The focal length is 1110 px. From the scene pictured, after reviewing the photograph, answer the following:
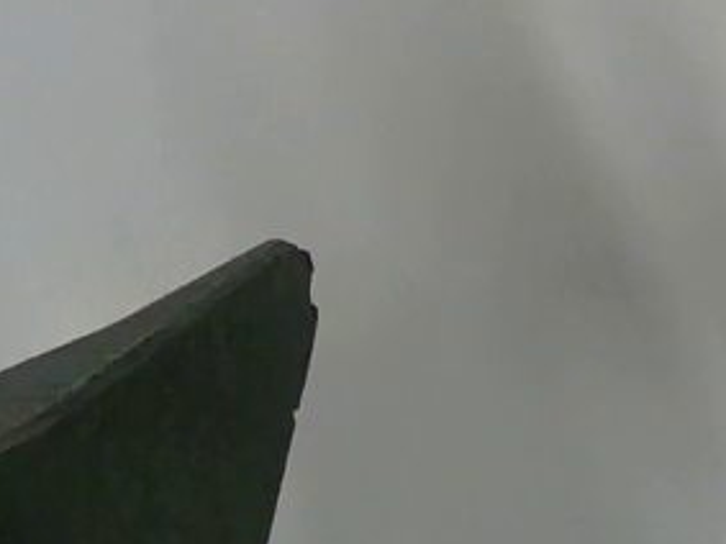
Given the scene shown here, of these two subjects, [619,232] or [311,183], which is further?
[311,183]

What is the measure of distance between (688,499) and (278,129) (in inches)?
6.16

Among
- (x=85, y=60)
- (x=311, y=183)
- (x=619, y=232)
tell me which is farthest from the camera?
(x=85, y=60)

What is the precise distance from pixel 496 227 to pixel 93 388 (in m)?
0.21

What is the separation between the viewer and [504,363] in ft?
1.00

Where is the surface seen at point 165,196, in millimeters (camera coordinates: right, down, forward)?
(-55, -23, 348)

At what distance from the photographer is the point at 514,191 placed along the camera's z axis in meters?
0.30

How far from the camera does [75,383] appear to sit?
0.10 metres

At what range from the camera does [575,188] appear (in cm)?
29.8

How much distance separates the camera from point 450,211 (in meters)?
0.31

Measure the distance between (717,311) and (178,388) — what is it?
19.8 cm

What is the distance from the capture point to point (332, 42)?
329mm

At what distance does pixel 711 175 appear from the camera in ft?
0.93

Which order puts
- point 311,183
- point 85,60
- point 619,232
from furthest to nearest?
point 85,60, point 311,183, point 619,232

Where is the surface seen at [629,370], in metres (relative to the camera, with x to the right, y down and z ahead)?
(0.071, 0.027, 0.290)

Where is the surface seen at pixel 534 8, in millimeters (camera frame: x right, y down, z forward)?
(48, -74, 305)

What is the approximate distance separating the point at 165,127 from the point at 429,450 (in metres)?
0.12

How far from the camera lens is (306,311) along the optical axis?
6.12 inches

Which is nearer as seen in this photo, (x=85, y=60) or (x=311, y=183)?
(x=311, y=183)

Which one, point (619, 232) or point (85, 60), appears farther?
point (85, 60)

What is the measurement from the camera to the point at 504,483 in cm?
30.3

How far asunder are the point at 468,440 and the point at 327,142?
0.308 feet

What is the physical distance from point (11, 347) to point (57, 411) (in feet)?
0.91
